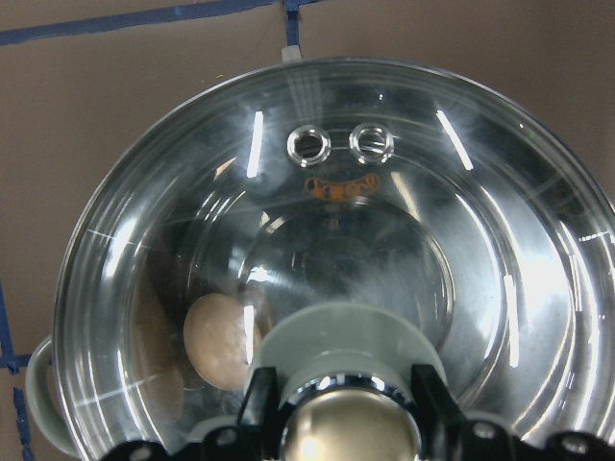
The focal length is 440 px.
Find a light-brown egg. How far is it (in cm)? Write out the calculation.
Pixel: (221, 328)
Opposite edges: (204, 378), (234, 299)
Size in the image = sqrt((234 - 204)^2 + (378 - 299)^2) = 85 px
Physical size: about 4.3 cm
Depth = focal length * physical size / size in the image = 440 * 4.3 / 85 = 22.3 cm
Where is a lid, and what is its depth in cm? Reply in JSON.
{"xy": [289, 186], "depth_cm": 21.7}
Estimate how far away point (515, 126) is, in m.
0.180
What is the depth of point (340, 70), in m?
0.187
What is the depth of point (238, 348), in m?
0.226
